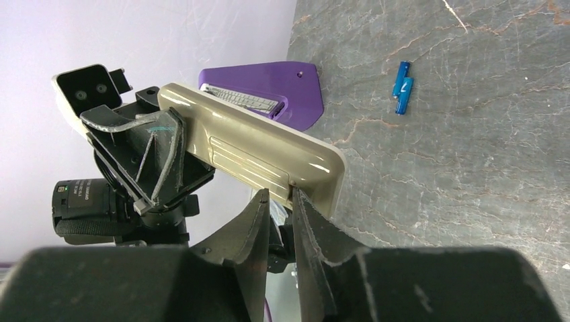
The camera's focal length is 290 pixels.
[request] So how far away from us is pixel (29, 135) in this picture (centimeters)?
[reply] 53.4 centimetres
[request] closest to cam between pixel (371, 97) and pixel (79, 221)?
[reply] Pixel (79, 221)
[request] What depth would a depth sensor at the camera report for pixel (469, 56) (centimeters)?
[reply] 27.9 centimetres
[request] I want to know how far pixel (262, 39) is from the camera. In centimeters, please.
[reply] 64.3 centimetres
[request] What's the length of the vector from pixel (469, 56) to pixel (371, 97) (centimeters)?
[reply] 13.2 centimetres
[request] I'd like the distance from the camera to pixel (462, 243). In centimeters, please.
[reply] 28.0 centimetres
